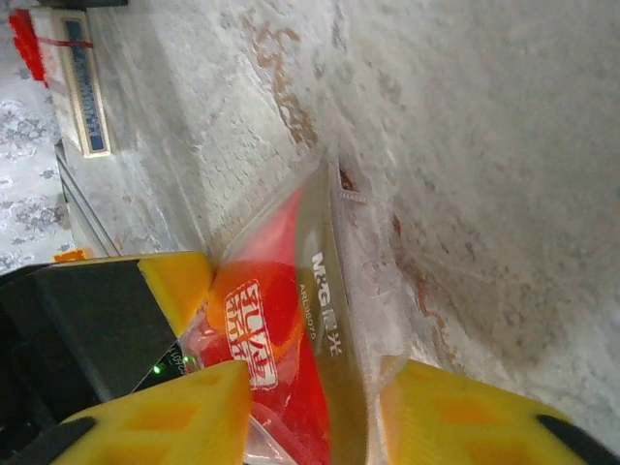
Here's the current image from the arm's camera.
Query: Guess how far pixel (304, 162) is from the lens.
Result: Around 115 millimetres
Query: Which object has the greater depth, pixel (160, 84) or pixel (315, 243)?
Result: Pixel (160, 84)
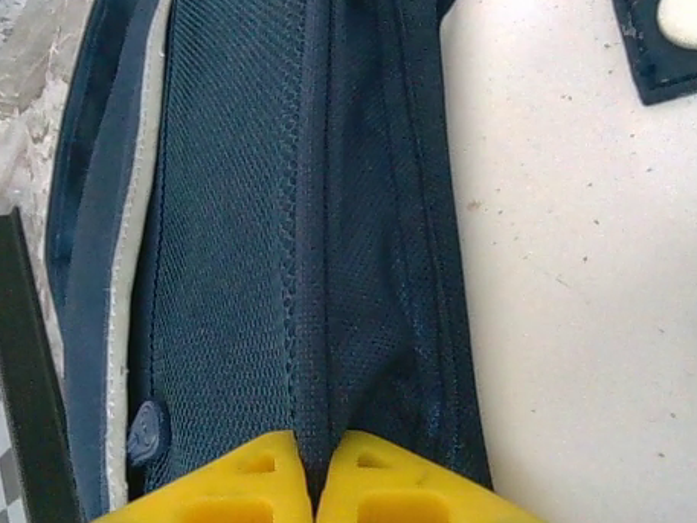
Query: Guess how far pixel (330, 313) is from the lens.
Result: Around 92 millimetres
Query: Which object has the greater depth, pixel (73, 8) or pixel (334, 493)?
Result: Pixel (73, 8)
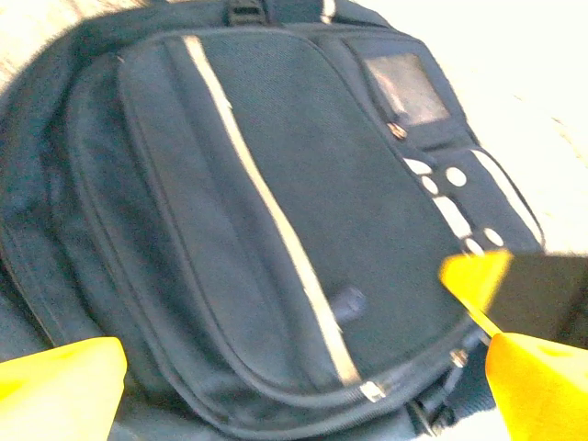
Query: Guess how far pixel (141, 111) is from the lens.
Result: Around 189 millimetres
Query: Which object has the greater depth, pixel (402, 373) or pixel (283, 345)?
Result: Pixel (402, 373)
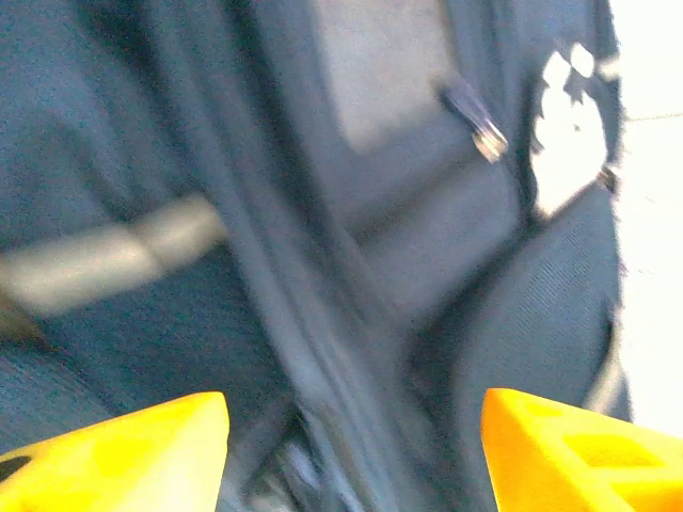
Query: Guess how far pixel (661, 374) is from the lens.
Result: Around 600 millimetres
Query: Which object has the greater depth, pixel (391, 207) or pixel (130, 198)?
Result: Pixel (391, 207)
